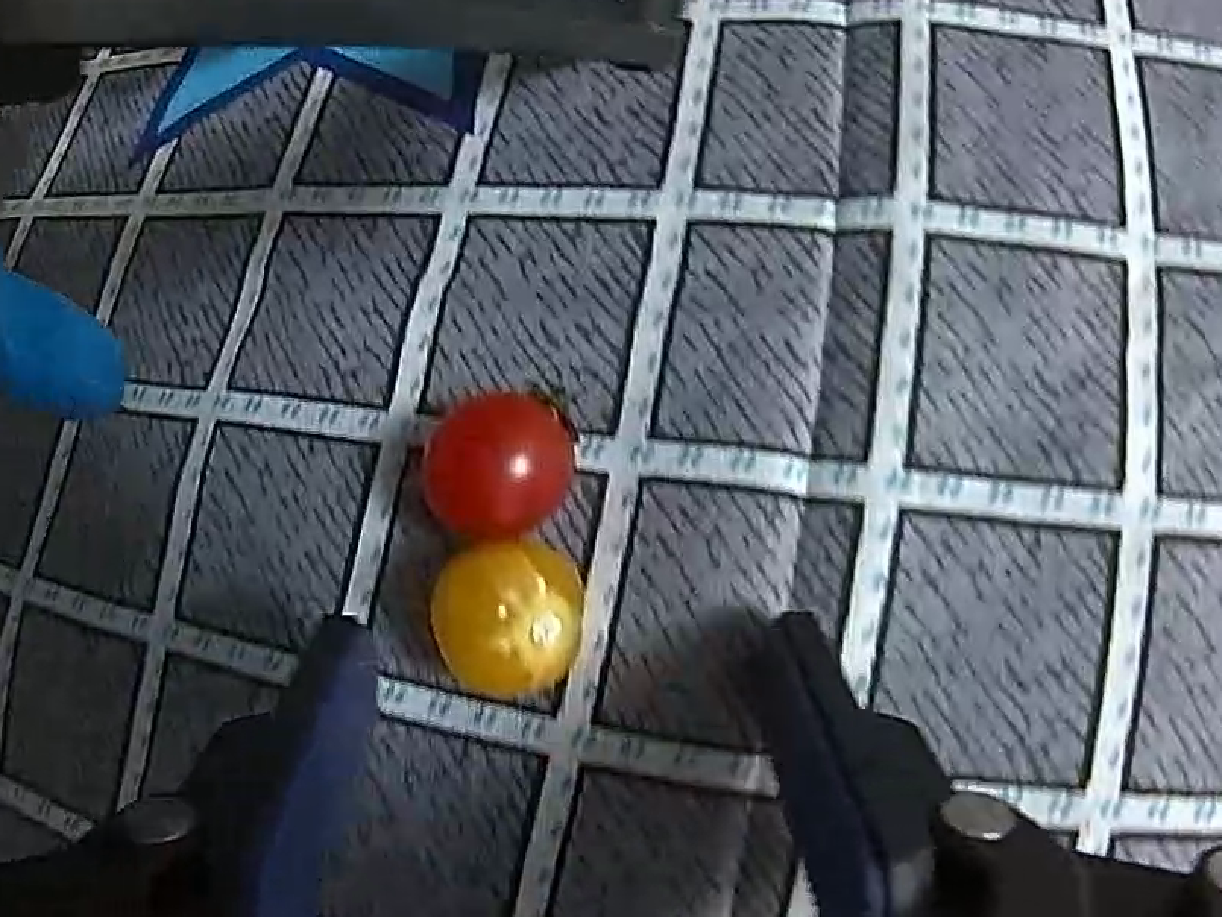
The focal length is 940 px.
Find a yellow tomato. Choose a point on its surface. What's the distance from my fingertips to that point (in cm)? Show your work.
Where the fingertips would meet: pixel (570, 661), depth ≈ 12.9 cm
Yellow tomato: pixel (506, 611), depth ≈ 12.1 cm
Forward = object depth − fingertip depth = 12.1 − 12.9 = -0.8 cm
Right of the fingertips ≈ -0.9 cm
Down from the fingertips ≈ -0.9 cm
Total distance = √(forward² + right² + down²) = √((-0.8)² + (-0.9)² + (-0.9)²) = 1.5 cm
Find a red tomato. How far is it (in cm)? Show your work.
Pixel: (506, 453)
Edge pixels: (422, 466), (573, 466)
Apparent size = 573 − 422 = 151 px
Actual size ≈ 2.1 cm
Distance = focal length × actual size / apparent size = 940 × 2.1 / 151 = 13.1 cm
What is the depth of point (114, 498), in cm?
16.7
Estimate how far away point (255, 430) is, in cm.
16.2
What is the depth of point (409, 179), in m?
0.170
